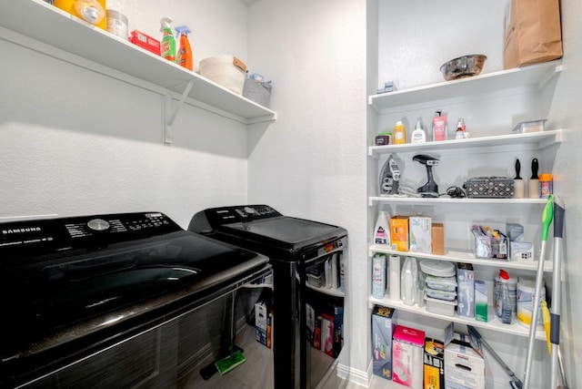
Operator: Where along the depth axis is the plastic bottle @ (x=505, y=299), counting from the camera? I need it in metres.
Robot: 1.55
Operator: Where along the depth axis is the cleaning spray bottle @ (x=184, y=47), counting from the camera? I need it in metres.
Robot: 1.50
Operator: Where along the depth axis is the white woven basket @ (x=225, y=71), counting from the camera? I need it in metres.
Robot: 1.66
